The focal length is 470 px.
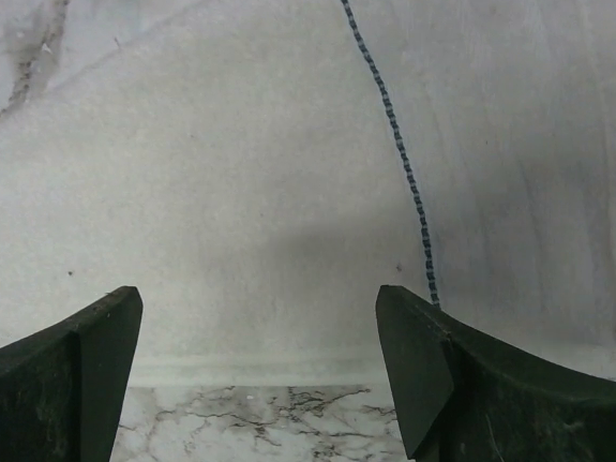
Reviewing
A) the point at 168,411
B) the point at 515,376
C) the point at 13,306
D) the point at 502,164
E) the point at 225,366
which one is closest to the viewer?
the point at 515,376

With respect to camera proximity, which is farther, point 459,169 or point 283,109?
point 283,109

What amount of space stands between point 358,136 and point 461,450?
0.11 meters

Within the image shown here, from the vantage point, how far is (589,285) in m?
0.15

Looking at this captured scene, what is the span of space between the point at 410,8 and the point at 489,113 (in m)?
0.04

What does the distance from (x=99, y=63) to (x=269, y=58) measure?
0.293 feet

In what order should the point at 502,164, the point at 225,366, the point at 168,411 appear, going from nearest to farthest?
1. the point at 502,164
2. the point at 225,366
3. the point at 168,411

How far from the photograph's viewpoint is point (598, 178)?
0.14 meters

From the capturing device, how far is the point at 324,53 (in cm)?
16.2

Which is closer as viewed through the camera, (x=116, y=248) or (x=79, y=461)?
(x=79, y=461)

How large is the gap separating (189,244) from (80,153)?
7.6cm

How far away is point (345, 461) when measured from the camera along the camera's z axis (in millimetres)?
206

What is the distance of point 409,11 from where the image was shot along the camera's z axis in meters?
0.15

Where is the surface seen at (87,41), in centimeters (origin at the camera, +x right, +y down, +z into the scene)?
(-10.1, -8.7, 20.7)

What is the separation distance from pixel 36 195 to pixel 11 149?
0.097 feet

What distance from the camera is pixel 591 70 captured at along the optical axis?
13.2 cm

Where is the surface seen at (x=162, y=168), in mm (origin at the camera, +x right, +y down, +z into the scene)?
(-66, -28, 207)

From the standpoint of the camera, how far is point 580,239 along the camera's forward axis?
144 mm

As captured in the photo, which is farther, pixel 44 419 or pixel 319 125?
pixel 319 125

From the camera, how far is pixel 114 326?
0.391 feet

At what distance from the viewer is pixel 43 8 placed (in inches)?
8.39

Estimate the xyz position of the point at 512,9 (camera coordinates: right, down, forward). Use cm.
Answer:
(5.8, -6.3, 13.6)
